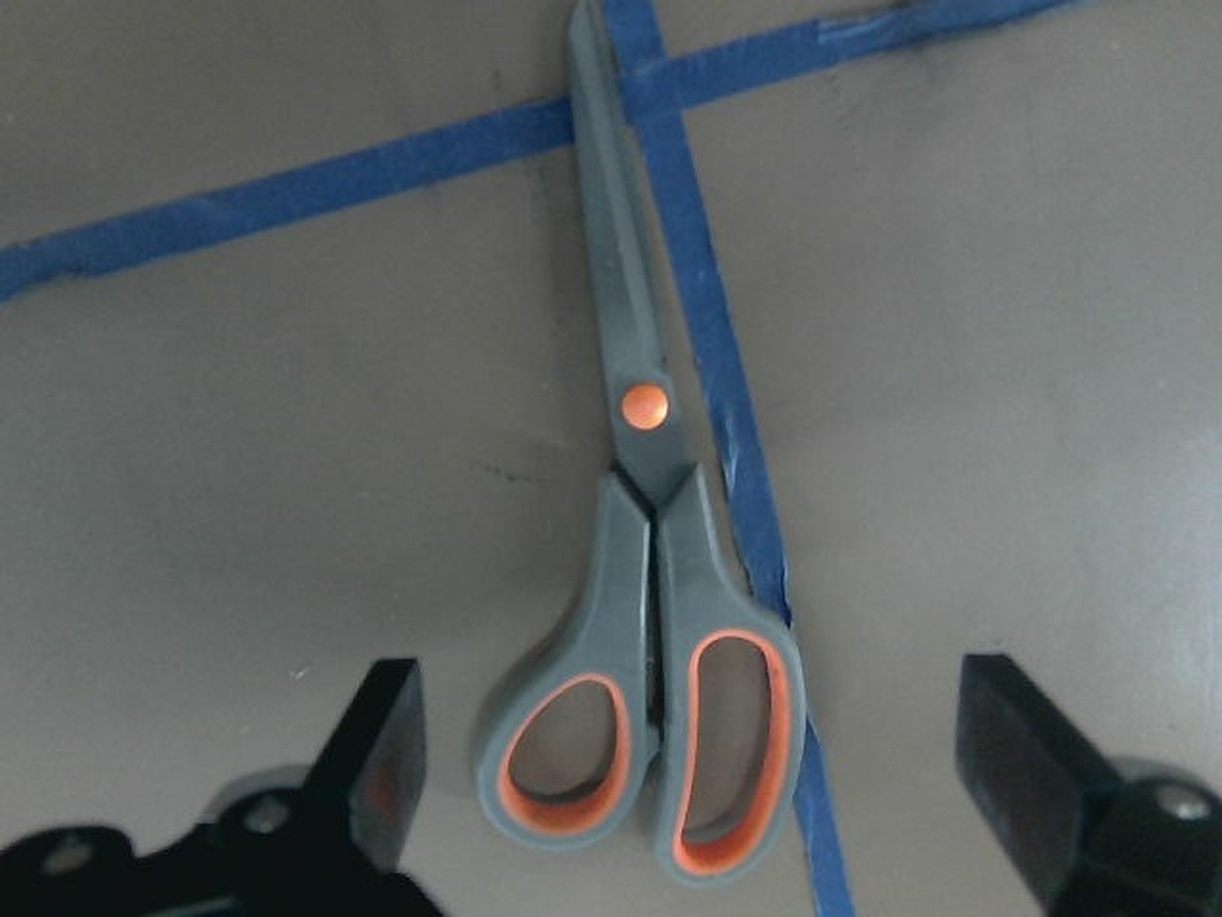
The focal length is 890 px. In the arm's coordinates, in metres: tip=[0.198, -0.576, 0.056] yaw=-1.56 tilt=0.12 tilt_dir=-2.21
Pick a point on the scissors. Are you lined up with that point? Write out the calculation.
Scissors: at (659, 602)
Going straight down, the gripper lands at: (660, 558)
Error right in the image ≈ 0.000 m
Error up in the image ≈ -0.013 m
Image right, in the arm's axes = (cos(yaw), sin(yaw)) = (cos(-1.56), sin(-1.56)) = (0.011, -1.000)
Image up, in the arm's axes = (-sin(yaw), cos(yaw)) = (1.000, 0.011)
Move = error right · image right + error up · image up = 0.000 · (0.011, -1.000) + (-0.013) · (1.000, 0.011) = (-0.013, 0.000) m
New position = tip + move = (0.198, -0.576) + (-0.013, 0.000) = (0.185, -0.576) m
Length of the move = √((-0.013)² + 0.000²) = 0.013 m
Lined up (within 0.02 m)? 0.013 < 0.02, so yes
